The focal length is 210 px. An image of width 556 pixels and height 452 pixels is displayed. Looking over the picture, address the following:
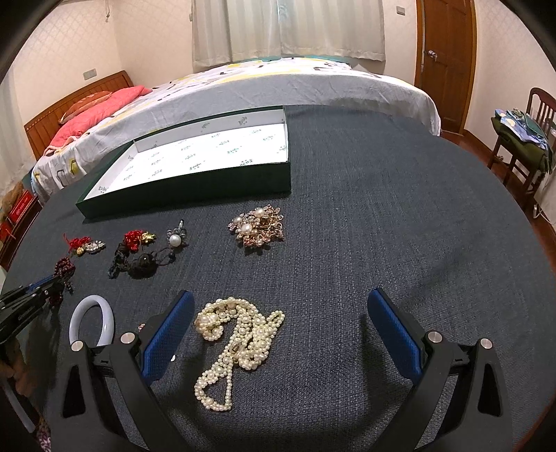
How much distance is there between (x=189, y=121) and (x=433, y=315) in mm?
449

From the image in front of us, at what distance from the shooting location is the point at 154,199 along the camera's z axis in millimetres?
213

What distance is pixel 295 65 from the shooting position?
0.73 metres

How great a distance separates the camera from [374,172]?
0.760 feet

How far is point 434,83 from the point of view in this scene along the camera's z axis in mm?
1266

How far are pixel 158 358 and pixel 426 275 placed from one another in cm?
17.9

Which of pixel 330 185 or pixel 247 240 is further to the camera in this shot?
pixel 330 185

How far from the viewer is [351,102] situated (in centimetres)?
44.6

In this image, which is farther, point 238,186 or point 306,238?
point 238,186

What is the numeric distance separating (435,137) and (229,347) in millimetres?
470

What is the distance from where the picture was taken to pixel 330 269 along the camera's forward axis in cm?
15.2

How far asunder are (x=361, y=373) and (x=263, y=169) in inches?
7.09

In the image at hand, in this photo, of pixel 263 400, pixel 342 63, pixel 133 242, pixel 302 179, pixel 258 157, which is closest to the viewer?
pixel 263 400

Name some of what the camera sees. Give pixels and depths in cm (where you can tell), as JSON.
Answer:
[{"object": "pearl necklace", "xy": [237, 342]}, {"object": "green tray", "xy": [184, 195], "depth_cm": 21.0}]

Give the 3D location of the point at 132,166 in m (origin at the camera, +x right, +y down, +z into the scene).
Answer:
(-0.289, -0.130, 0.325)

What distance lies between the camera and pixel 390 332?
80mm

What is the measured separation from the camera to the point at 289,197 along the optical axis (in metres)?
0.21

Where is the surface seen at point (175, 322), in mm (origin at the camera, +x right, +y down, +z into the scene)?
(-49, 41, 84)
